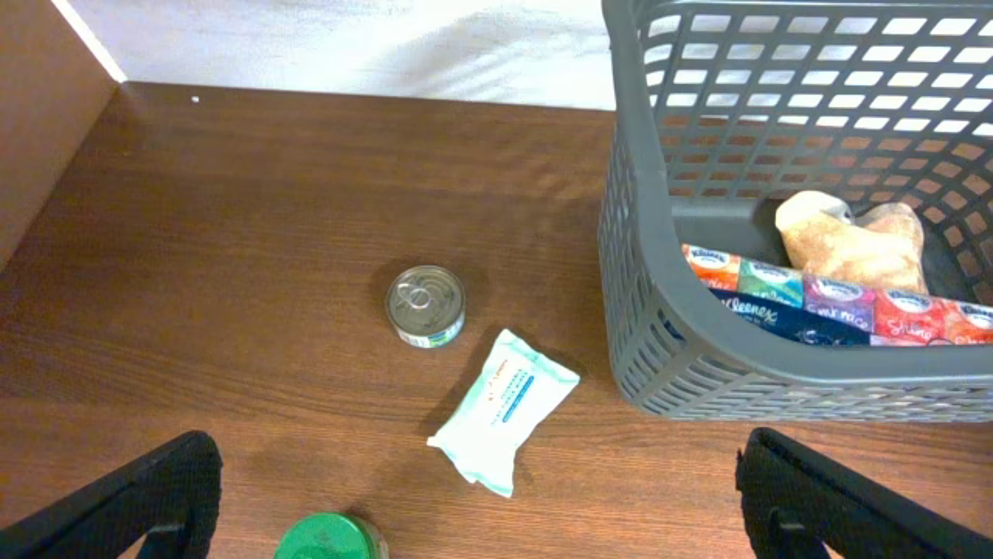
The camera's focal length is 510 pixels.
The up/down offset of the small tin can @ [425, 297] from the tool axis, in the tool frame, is 16 centimetres down.
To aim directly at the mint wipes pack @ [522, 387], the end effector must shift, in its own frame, down.
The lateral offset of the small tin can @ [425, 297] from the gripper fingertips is 7 centimetres left.
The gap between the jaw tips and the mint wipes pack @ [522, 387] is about 36 centimetres.
